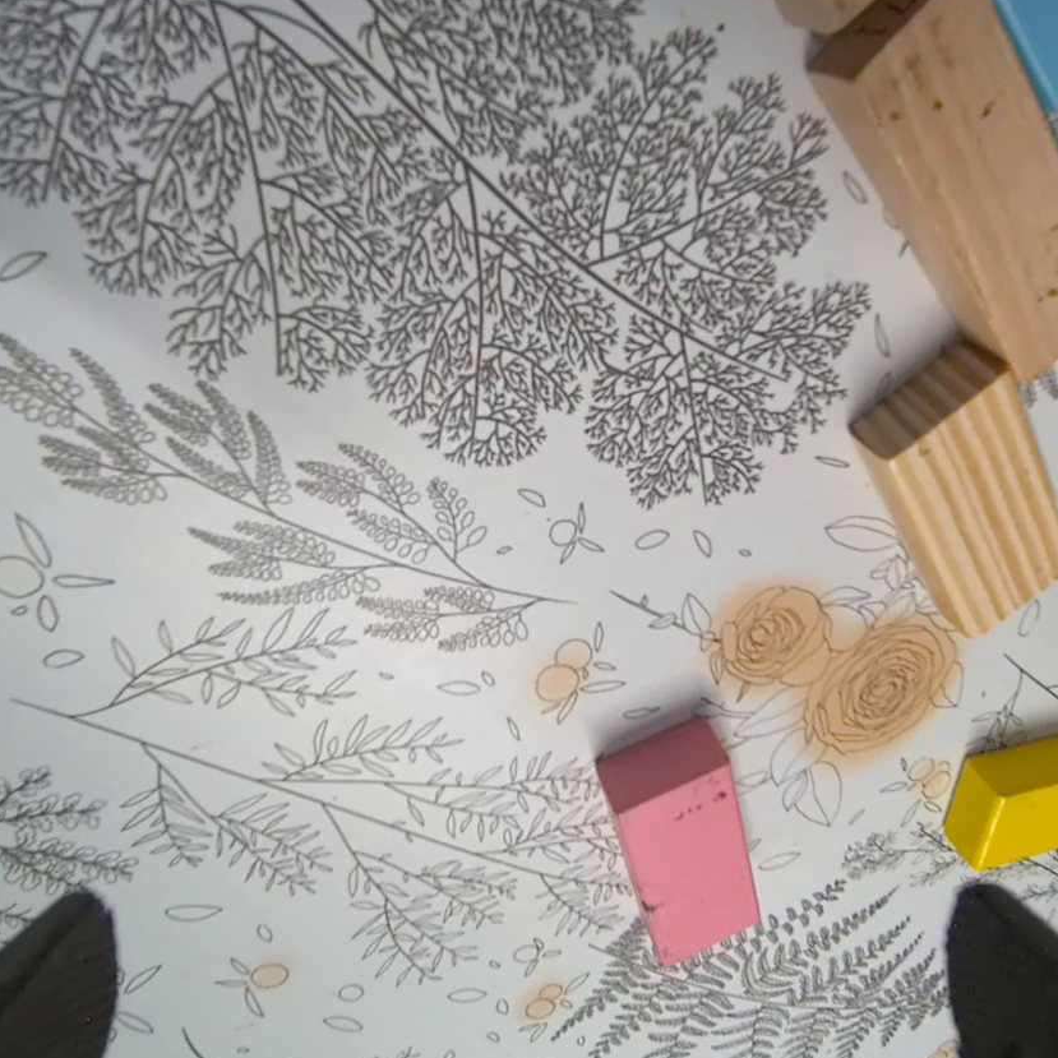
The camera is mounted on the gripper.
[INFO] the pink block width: 29 mm.
